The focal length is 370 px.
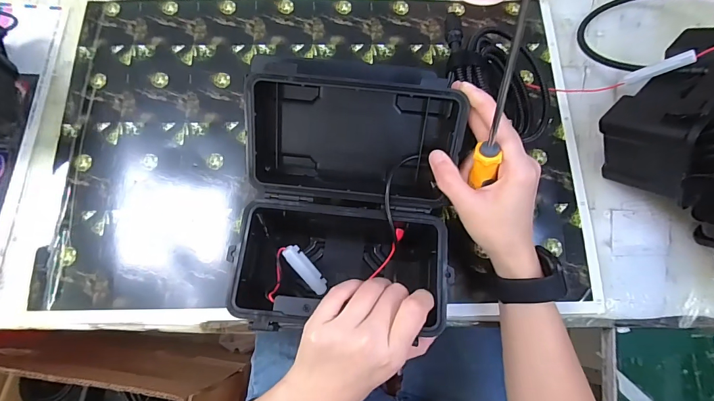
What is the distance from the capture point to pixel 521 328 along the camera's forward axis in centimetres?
32.5

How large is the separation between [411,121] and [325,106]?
0.248ft

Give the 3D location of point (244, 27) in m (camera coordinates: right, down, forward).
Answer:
(-0.139, -0.214, 0.455)

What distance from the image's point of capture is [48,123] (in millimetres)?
419

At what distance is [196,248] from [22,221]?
0.620 feet

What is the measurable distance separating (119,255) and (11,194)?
0.466ft

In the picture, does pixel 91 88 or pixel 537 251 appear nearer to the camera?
pixel 537 251

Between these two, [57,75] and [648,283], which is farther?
[57,75]

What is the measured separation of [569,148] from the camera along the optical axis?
420 mm

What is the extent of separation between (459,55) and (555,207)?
0.639ft

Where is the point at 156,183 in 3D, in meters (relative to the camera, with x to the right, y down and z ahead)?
(-0.220, -0.019, 0.404)

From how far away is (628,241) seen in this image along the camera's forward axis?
15.23 inches

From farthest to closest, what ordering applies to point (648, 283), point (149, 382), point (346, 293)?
point (149, 382), point (648, 283), point (346, 293)

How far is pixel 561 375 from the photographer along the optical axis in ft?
1.023

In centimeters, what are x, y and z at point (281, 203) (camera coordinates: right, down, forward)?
(-6.5, 0.3, 32.0)

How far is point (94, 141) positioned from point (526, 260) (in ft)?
1.526

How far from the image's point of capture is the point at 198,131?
419 millimetres

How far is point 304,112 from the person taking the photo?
0.324 meters

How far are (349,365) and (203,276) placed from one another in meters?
0.193

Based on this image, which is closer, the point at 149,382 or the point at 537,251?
the point at 537,251

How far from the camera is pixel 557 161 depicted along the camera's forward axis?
416 millimetres

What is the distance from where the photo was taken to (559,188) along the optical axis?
40.6cm

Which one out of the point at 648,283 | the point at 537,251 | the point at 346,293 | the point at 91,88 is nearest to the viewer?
the point at 346,293
